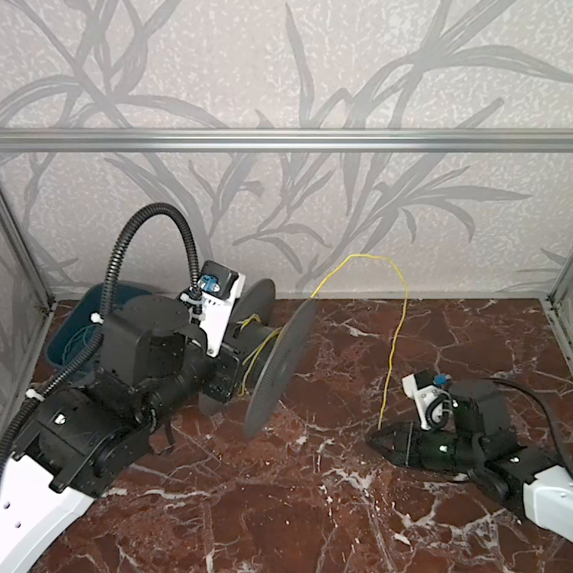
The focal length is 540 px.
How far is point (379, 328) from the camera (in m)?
1.182
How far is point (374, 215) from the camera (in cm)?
112.1
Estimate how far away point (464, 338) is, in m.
1.168
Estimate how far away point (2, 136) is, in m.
0.954
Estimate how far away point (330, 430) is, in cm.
101.6
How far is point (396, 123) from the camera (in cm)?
97.2
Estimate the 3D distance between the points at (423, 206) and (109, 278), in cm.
83.5
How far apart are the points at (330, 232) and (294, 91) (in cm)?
30.9
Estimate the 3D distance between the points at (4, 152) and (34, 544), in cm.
83.0
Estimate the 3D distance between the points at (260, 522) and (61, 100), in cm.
79.9
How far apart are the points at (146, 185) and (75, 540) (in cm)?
66.0
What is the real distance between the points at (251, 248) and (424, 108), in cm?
44.0
